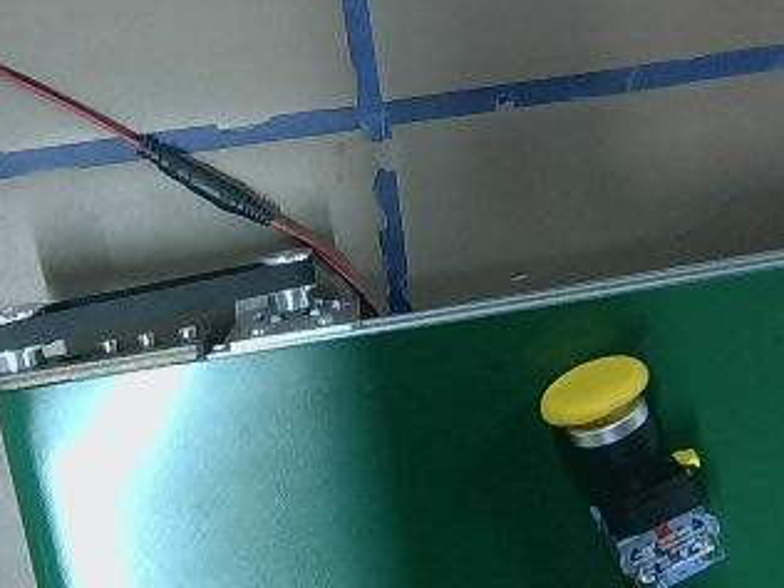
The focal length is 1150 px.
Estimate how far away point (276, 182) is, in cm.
46.6
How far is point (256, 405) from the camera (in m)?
0.408
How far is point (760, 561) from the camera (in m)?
0.420
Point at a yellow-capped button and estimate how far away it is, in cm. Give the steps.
Location: (596, 390)
Edge pixels: (542, 406), (649, 376)
Span in the image = √((649 - 542)² + (406 - 376)²) = 111 px
Physical span ≈ 3.8 cm
Distance from the camera = focal length × physical span / span in the image = 1150 × 3.8 / 111 = 39.4 cm
